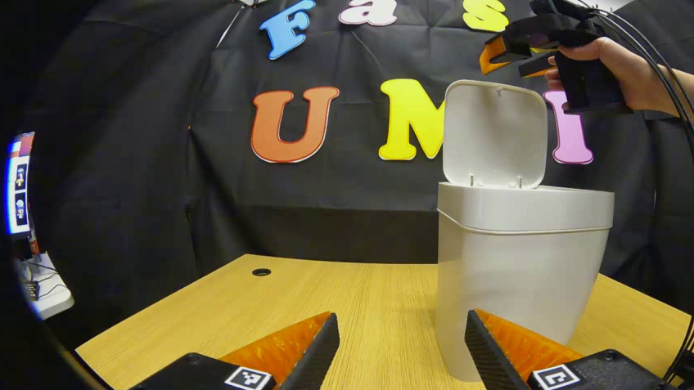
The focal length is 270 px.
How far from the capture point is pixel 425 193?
71.2 cm

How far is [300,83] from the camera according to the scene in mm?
795

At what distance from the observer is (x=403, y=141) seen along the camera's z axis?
0.724 meters

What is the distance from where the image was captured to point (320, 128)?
77.3 centimetres

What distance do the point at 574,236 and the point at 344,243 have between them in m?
0.639

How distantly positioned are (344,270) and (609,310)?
0.650 m

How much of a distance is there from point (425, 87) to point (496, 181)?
0.503 m

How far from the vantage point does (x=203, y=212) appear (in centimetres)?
84.0

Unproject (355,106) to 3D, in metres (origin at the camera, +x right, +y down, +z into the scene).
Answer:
(0.016, -0.303, 0.754)

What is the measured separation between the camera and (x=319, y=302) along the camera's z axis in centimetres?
48.5

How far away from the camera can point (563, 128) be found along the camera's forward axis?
1.922 ft

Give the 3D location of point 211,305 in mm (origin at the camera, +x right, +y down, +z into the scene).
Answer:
(-295, 244, 444)

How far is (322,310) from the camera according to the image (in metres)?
0.450

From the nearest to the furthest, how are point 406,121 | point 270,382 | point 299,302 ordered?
point 270,382, point 299,302, point 406,121

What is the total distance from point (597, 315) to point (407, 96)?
79.3 centimetres

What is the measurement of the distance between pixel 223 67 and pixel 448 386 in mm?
1187

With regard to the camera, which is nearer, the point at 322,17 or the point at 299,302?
the point at 299,302

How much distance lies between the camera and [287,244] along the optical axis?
80.5cm

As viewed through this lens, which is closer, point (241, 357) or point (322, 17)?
point (241, 357)

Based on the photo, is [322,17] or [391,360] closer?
[391,360]

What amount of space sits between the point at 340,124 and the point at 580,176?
80.1cm

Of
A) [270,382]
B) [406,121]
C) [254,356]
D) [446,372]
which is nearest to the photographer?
[270,382]

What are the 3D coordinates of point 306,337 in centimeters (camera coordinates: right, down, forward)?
(-2.5, 8.0, 11.3)
